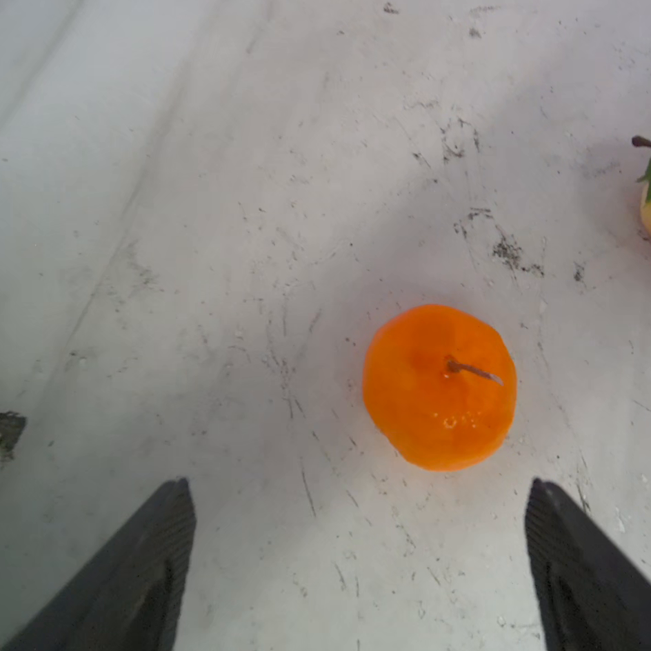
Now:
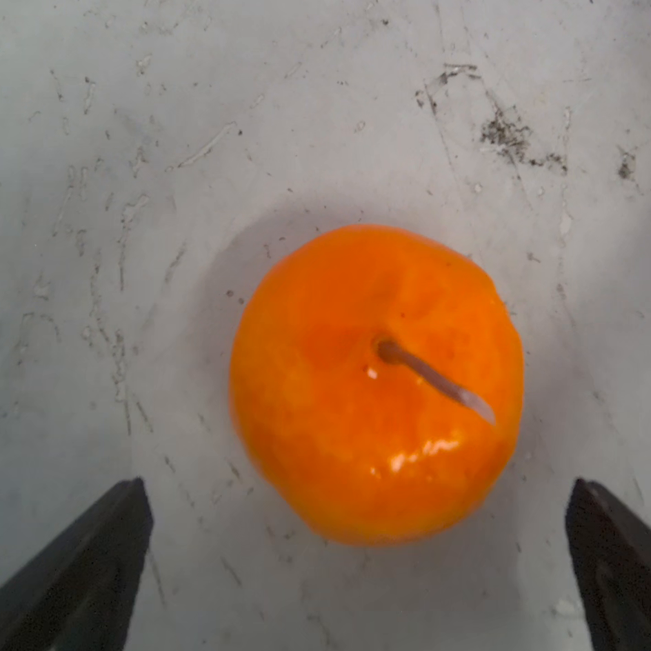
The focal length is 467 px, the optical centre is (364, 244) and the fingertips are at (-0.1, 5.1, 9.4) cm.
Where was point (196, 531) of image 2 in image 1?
[332, 475]
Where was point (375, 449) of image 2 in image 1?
[446, 412]
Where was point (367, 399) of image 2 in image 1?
[443, 388]
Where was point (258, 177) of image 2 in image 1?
[362, 271]
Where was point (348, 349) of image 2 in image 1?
[433, 363]
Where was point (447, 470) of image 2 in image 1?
[481, 423]
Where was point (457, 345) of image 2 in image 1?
[484, 364]
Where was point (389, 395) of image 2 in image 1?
[453, 387]
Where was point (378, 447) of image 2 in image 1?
[447, 411]
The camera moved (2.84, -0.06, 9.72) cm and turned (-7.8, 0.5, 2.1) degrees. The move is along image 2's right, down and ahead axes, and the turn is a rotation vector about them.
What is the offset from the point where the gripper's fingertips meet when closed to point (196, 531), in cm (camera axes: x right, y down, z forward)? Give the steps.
Same point in image 1: (332, 475)
Lens distortion: small
Corrected for the turn = (332, 475) rotated by (7.8, -0.5, -2.1) degrees = (337, 402)
Disparity in x = 337 - 196 = 141 px
Pixels from centre = 337 - 364 = -27 px
Depth = (focal length · move right - pixels from centre · move ahead) / disparity = (467 · 2.84 - (-27) · 9.72) / 141 = (1326.28 - (-262.44)) / 141 = 1588.72 / 141 = 11.3 cm
Right of the camera ≈ -4.1 cm
Down from the camera ≈ 6.5 cm
Offset = (right, down, depth) - fingertips = (-4.1, 6.5, 11.3) - (-0.1, 5.1, 9.4) = (-4.0, 1.4, 1.9) cm
Between the fingers? no
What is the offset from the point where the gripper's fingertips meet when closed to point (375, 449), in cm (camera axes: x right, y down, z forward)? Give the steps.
Same point in image 1: (446, 412)
Lens distortion: small
Corrected for the turn = (446, 412) rotated by (7.8, -0.5, -2.1) degrees = (444, 340)
Disparity in y = 340 - 449 = -109 px
Pixels from centre = 340 - 244 = 96 px
Depth = (focal length · move down - pixels from centre · move ahead) / disparity = (467 · (-0.06) - 96 · 9.72) / (-109) = (-28.02 - 933.12) / (-109) = -961.14 / (-109) = 8.8 cm
Right of the camera ≈ 0.2 cm
Down from the camera ≈ 3.6 cm
Offset = (right, down, depth) - fingertips = (0.2, 3.6, 8.8) - (-0.1, 5.1, 9.4) = (0.3, -1.5, -0.6) cm
Between the fingers? maybe
